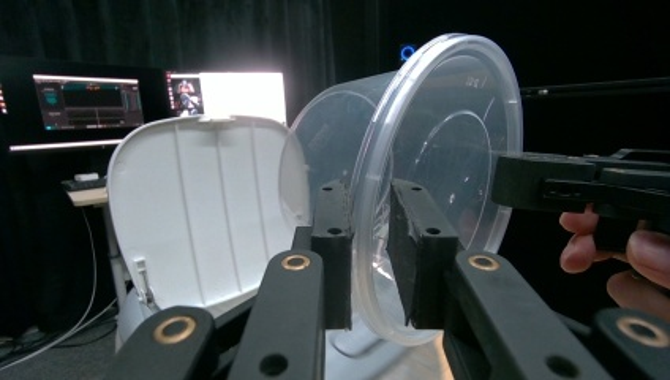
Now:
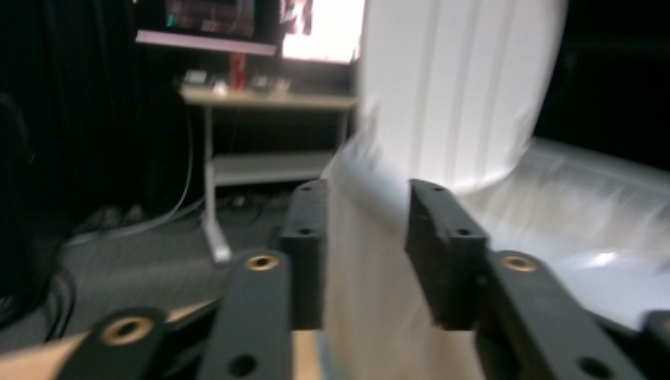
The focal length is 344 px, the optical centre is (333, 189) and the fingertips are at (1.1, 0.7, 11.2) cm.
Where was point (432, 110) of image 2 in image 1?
[204, 251]
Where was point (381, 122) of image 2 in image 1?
[151, 275]
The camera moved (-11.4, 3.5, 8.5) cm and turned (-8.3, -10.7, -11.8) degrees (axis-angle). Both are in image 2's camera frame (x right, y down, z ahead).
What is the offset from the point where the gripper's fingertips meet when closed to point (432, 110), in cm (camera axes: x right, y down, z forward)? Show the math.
Match in image 1: (204, 251)
Lens distortion: small
With the camera's turn undone = (204, 251) rotated by (8.3, 10.7, 11.8) degrees = (270, 179)
Shift in x = 270 - 432 = -162 px
Pixels from centre = 270 - 333 = -63 px
Depth = (focal length * move right - pixels from centre * move ahead) / shift = (344 * (-11.4) - (-63) * 8.5) / (-162) = (-3921.6 - (-535.5)) / (-162) = -3386.1 / (-162) = 20.9 cm
Right of the camera = (x - centre x) * depth / focal length = (432 - 333) * 20.9 / 344 = 6.0 cm
Down from the camera = (y - centre y) * depth / focal length = (110 - 189) * 20.9 / 344 = -4.8 cm
Offset = (right, down, depth) - fingertips = (6.0, -4.8, 20.9) - (1.1, 0.7, 11.2) = (4.9, -5.5, 9.7) cm
If I closed now, would that point be between the fingertips? no
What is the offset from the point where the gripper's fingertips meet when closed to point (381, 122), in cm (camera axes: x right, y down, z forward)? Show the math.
Match in image 1: (151, 275)
Lens distortion: small
With the camera's turn undone = (151, 275) rotated by (8.3, 10.7, 11.8) degrees = (221, 190)
Shift in x = 221 - 381 = -160 px
Pixels from centre = 221 - 333 = -112 px
Depth = (focal length * move right - pixels from centre * move ahead) / shift = (344 * (-11.4) - (-112) * 8.5) / (-160) = (-3921.6 - (-952)) / (-160) = -2969.6 / (-160) = 18.6 cm
Right of the camera = (x - centre x) * depth / focal length = (381 - 333) * 18.6 / 344 = 2.6 cm
Down from the camera = (y - centre y) * depth / focal length = (122 - 189) * 18.6 / 344 = -3.6 cm
Offset = (right, down, depth) - fingertips = (2.6, -3.6, 18.6) - (1.1, 0.7, 11.2) = (1.5, -4.3, 7.4) cm
If I closed now, would that point be between the fingertips? no
